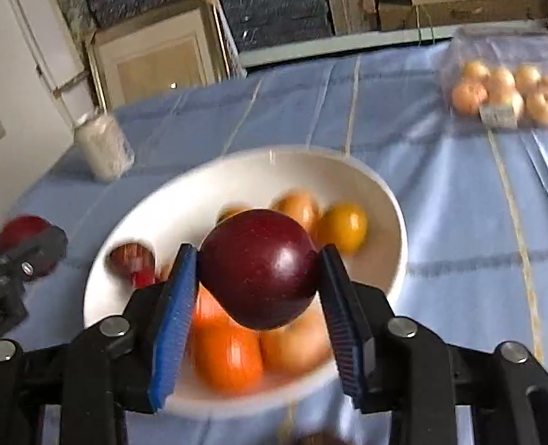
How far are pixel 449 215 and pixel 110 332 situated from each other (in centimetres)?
27.8

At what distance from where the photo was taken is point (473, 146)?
13.25 inches

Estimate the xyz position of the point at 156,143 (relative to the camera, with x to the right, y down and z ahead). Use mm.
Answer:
(-174, -114, 539)

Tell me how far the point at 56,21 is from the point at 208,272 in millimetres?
1687

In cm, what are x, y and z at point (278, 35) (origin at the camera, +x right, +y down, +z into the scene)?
(2.3, -68.2, 128.5)

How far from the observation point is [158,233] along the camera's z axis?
1.175ft

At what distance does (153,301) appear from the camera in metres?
0.096

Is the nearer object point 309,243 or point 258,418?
point 309,243

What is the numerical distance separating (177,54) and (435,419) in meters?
1.447

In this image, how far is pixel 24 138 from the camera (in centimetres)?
124.4

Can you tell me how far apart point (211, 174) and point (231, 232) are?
269mm

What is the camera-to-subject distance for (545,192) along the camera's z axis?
10.51 inches

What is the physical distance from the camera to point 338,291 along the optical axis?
10.2 centimetres

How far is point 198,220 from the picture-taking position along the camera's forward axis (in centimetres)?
36.6

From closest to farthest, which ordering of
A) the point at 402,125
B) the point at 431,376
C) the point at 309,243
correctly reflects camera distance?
the point at 431,376 → the point at 309,243 → the point at 402,125

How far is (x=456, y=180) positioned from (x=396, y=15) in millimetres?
1045

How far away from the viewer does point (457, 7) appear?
0.993 m

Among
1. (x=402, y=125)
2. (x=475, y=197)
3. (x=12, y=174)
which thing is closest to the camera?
(x=475, y=197)

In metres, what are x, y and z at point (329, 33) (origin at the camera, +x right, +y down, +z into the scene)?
(0.207, -0.665, 1.235)

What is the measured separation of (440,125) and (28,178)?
1.459 metres

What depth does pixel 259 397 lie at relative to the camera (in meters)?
0.195

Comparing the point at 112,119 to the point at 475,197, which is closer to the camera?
the point at 475,197

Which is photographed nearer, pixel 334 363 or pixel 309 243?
pixel 309 243
